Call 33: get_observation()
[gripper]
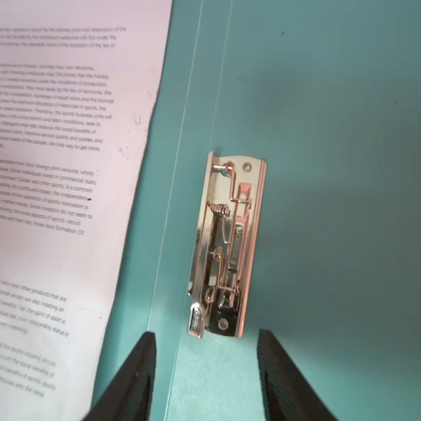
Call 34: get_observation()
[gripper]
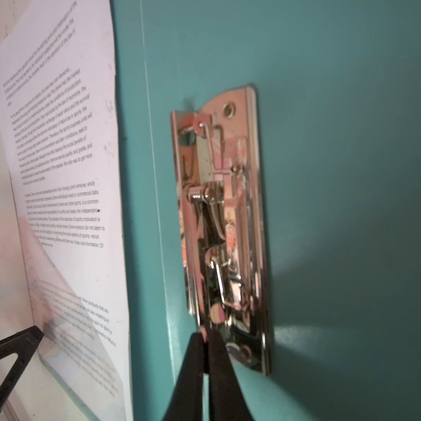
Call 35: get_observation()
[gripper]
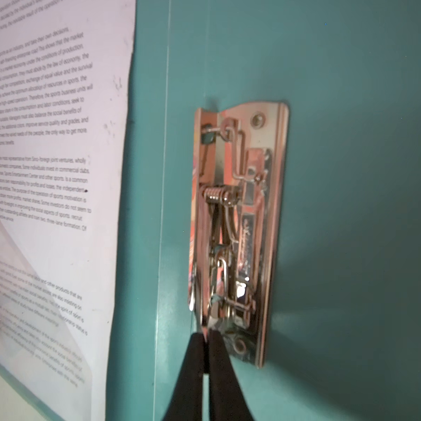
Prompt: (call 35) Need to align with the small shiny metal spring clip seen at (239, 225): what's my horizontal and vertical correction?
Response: 15 millimetres right, 43 millimetres up

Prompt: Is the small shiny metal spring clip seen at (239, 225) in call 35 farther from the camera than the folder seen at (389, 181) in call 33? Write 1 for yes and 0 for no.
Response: 0

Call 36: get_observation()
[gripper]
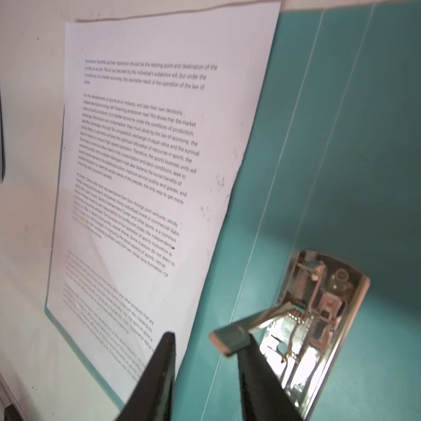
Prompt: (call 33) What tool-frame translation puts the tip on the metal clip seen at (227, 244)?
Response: 16 millimetres right, 6 millimetres up, 57 millimetres forward

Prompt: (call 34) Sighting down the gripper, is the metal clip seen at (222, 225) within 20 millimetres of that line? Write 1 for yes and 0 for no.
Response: 0

